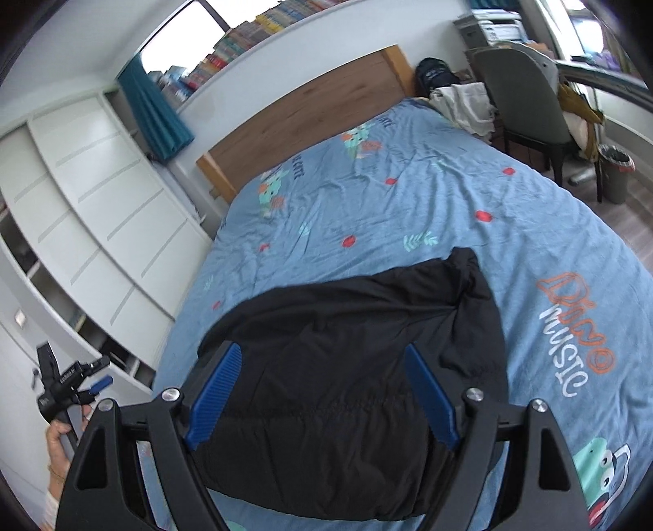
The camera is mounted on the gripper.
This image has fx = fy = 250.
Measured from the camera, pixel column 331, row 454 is 19.2 cm away.
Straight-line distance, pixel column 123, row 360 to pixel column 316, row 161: 151.6 cm.
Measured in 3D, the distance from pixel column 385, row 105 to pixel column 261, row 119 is 77.4 cm.
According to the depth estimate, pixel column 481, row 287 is 29.2 cm from the camera.
